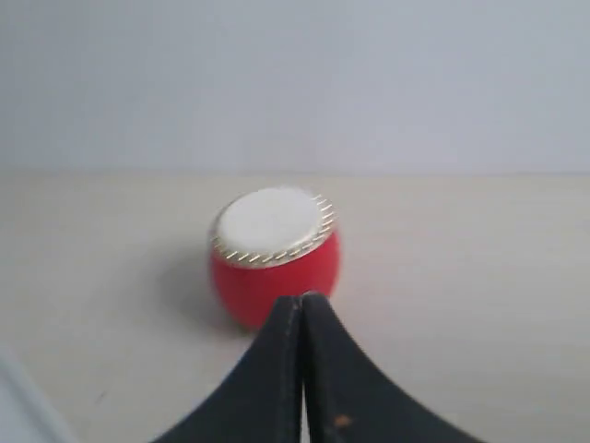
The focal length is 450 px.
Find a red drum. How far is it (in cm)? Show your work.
Position in the image: (275, 251)
Opposite edges: (211, 280), (335, 223)
Apparent span = √((335 - 211)² + (280 - 223)²) = 136 px
Physical span ≈ 13.4 cm
Depth = focal length × physical span / apparent span = 450 × 13.4 / 136 = 44.3 cm
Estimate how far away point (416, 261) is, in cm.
52.1
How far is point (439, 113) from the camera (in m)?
0.60
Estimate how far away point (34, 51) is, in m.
0.68
